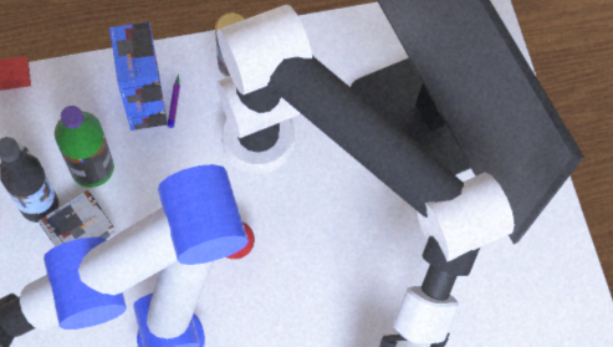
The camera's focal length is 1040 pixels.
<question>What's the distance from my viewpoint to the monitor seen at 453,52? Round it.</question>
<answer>Approx. 1.4 m</answer>
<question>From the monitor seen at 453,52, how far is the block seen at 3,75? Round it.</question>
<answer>Approx. 0.7 m</answer>
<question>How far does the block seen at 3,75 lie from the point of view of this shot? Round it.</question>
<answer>Approx. 1.7 m</answer>
